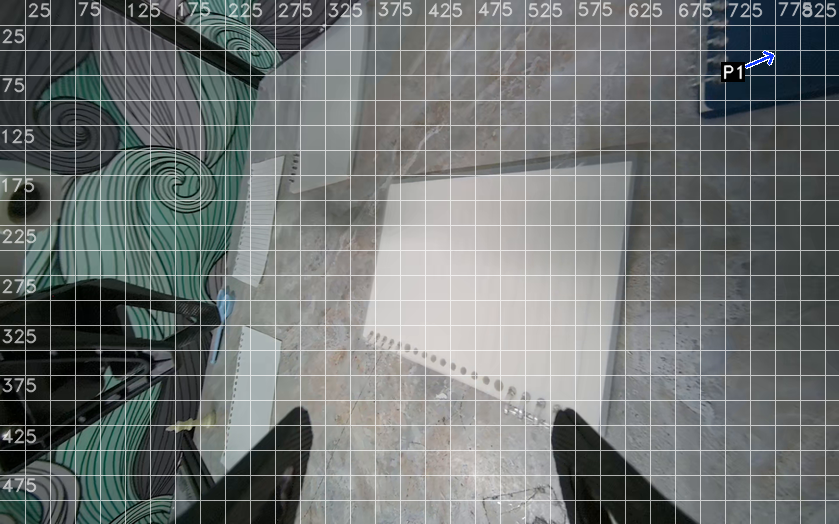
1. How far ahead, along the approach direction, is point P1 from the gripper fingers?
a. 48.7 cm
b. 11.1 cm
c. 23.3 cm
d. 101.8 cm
b
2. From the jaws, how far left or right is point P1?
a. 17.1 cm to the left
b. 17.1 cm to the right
b
